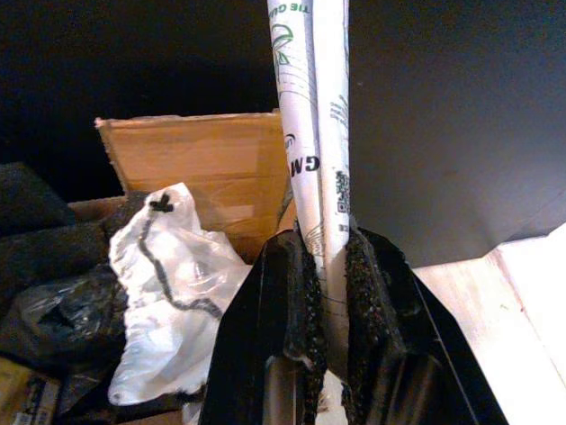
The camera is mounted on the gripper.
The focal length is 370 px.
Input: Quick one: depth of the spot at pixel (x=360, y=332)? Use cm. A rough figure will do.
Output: It's about 7 cm away.
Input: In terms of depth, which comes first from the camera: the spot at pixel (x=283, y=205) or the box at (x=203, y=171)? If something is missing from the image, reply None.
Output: The box at (x=203, y=171), I think.
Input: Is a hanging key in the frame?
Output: no
